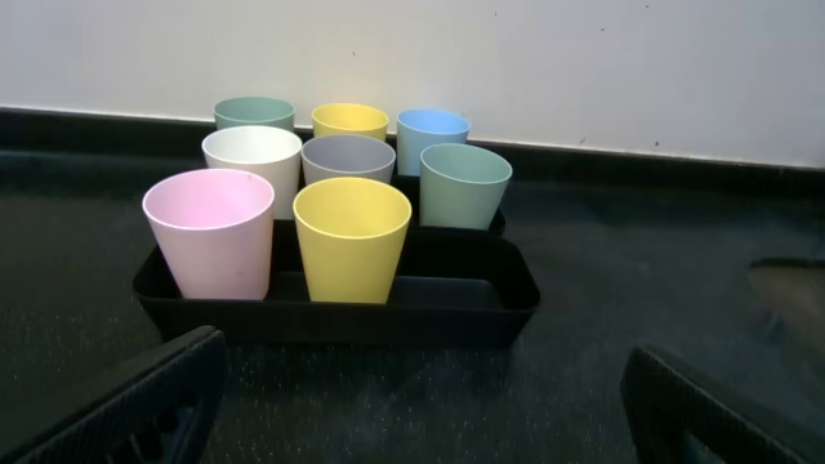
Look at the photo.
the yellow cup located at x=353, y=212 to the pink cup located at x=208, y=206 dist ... 4 inches.
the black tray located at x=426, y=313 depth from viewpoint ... 11 inches.
